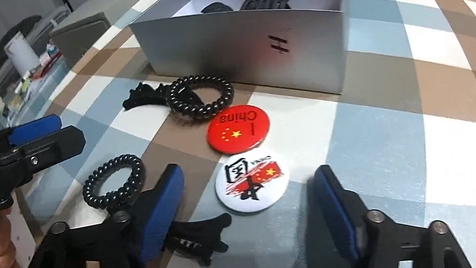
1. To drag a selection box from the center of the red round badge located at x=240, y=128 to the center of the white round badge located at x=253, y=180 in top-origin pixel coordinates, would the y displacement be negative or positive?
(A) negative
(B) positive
B
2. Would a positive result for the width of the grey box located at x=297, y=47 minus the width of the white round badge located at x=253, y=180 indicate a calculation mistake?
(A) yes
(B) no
B
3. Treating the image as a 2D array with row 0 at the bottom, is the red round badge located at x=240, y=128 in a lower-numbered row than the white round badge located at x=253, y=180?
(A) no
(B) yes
A
